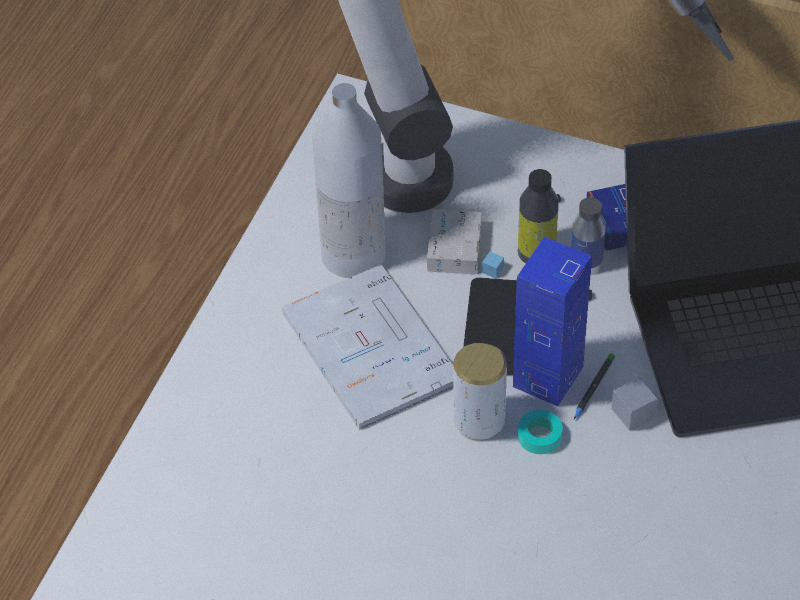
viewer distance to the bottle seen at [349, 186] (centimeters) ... 265
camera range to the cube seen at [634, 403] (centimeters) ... 260
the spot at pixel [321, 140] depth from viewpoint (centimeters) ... 262
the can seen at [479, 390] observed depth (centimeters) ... 253
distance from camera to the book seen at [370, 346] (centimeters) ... 270
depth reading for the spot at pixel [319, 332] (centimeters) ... 271
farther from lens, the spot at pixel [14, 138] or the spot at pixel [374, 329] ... spot at pixel [14, 138]
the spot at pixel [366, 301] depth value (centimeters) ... 275
